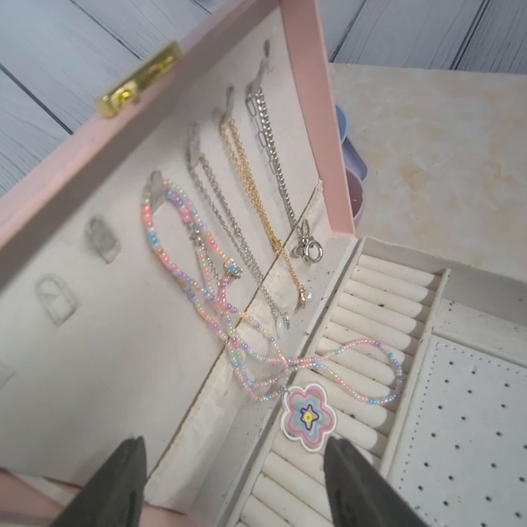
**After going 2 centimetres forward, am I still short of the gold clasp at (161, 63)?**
yes

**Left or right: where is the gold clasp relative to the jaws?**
left

